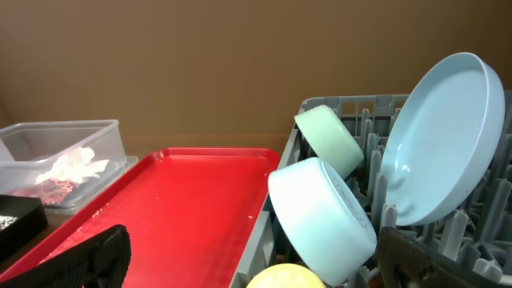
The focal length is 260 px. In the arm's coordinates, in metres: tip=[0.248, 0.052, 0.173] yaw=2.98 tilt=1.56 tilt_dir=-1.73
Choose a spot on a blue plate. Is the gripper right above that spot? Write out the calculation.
Blue plate: at (443, 140)
Where the gripper would land: below the picture
Error right in the picture: about 0.202 m
Error up in the picture: about 0.187 m
Picture right, in the arm's axes = (cos(yaw), sin(yaw)) = (cos(2.98), sin(2.98)) = (-0.987, 0.161)
Picture up, in the arm's axes = (-sin(yaw), cos(yaw)) = (-0.161, -0.987)
Move = error right * picture right + error up * picture up = 0.202 * (-0.987, 0.161) + 0.187 * (-0.161, -0.987) = (-0.229, -0.152) m
Goal = tip + move = (0.248, 0.052) + (-0.229, -0.152) = (0.019, -0.100) m
Distance to move = sqrt((-0.229)^2 + (-0.152)^2) = 0.275 m
Lined up (within 0.02 m)? 0.275 >= 0.02, so no
